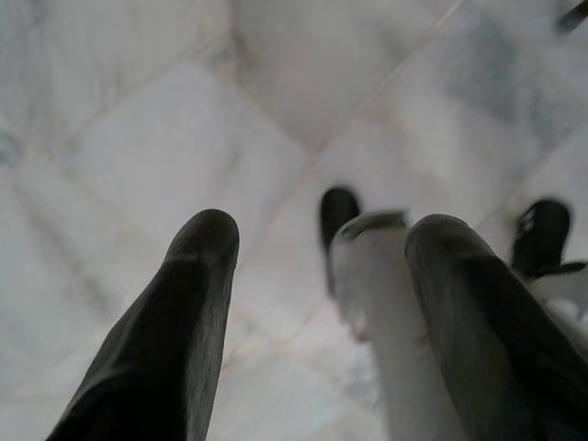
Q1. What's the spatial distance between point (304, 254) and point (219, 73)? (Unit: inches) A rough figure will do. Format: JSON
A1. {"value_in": 13}

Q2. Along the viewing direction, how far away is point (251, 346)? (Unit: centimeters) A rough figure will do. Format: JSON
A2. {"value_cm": 65}

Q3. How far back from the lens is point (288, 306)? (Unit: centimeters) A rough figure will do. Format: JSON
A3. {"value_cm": 63}

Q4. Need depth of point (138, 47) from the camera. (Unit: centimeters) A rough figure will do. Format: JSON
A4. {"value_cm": 59}

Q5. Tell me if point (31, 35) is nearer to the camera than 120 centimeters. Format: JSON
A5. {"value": true}

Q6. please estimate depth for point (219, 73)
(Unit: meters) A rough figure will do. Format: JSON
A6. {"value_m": 0.58}

